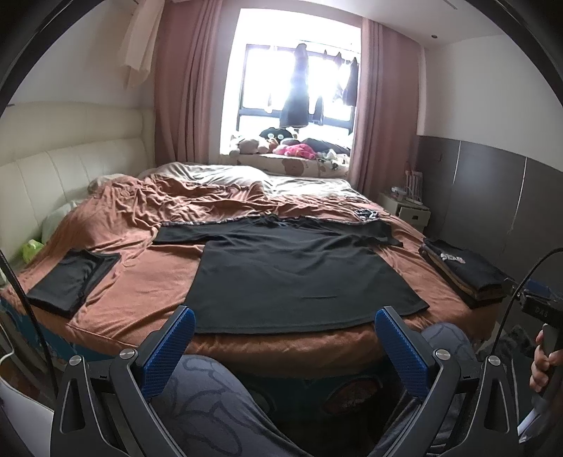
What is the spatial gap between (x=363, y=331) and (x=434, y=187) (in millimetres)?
1951

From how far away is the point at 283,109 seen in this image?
6.704 feet

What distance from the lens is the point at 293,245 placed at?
0.71 meters

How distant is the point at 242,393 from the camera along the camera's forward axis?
0.24 m

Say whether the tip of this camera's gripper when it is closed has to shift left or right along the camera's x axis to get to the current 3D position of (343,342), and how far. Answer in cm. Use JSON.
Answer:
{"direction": "right", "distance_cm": 11.4}

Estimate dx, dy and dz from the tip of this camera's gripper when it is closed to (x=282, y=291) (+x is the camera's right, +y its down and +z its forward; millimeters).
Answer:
(-2, 75, 357)

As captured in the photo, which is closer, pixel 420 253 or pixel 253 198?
pixel 420 253

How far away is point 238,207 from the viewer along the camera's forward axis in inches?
38.15

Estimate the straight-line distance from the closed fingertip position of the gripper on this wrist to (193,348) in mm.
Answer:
280

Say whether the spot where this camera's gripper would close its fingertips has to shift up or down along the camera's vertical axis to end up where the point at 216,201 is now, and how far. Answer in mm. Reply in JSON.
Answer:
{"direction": "up", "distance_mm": 226}

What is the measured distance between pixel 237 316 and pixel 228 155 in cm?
172.3

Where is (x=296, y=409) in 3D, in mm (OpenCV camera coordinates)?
(31, 397, 405)

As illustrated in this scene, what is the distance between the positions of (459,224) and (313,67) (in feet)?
7.19

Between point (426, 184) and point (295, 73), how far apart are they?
5.887 ft

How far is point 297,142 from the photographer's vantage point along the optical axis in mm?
2089

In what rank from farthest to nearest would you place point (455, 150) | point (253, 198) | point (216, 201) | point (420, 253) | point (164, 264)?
1. point (455, 150)
2. point (253, 198)
3. point (216, 201)
4. point (420, 253)
5. point (164, 264)

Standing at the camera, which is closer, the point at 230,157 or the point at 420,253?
the point at 420,253

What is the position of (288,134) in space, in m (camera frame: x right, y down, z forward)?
(0.060, -1.263, 2.283)

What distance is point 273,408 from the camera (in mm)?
397

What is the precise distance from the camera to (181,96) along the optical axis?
141.2 centimetres

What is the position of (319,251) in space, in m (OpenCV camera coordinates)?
(0.118, 0.025, 0.692)

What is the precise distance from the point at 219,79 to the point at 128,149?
3.197 ft

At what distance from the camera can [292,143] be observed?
2.10 metres

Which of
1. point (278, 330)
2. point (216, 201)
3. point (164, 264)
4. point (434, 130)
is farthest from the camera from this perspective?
point (434, 130)

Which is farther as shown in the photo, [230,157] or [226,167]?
[230,157]

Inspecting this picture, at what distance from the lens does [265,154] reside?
6.349 ft

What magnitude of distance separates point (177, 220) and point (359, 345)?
0.81m
